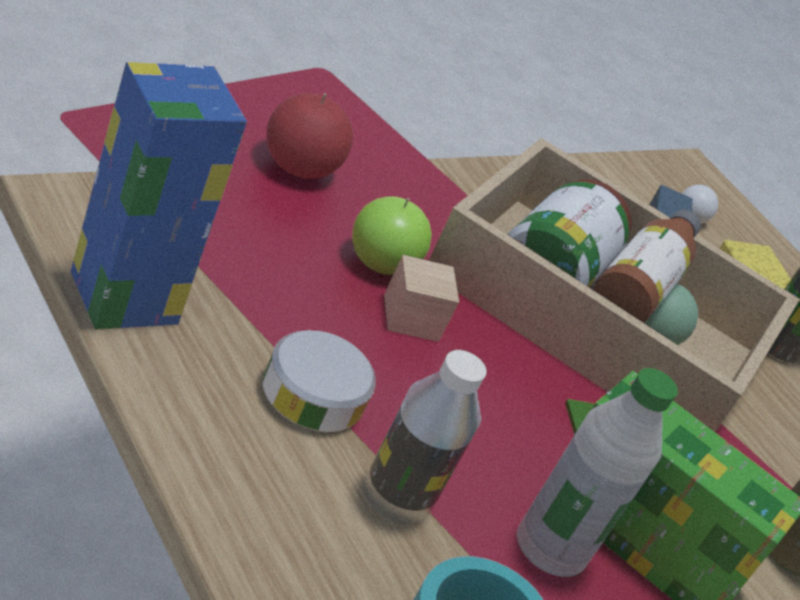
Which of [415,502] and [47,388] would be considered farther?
[47,388]

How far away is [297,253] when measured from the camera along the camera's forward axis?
1214mm

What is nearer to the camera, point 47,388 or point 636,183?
point 636,183

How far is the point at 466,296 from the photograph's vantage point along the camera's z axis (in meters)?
1.252

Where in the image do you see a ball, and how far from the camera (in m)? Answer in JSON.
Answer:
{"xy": [702, 202], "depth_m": 1.479}

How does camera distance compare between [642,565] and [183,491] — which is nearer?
[183,491]

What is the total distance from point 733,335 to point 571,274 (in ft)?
0.726

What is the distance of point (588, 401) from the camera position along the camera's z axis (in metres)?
1.200

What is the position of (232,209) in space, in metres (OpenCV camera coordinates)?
(-0.152, -0.082, 1.229)

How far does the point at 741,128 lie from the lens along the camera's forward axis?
10.770 ft

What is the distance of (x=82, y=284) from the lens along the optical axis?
1069 mm

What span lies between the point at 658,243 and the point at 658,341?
10.1 centimetres

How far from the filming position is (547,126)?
2.944 m

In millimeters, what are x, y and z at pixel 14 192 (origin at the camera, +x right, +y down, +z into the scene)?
(-324, -90, 1141)

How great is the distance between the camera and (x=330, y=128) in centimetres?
126.0

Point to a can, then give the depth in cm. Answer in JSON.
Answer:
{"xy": [318, 381], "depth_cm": 104.2}

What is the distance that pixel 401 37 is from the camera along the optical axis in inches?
118.80

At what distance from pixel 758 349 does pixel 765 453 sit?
0.097 meters

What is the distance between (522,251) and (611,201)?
0.456 feet
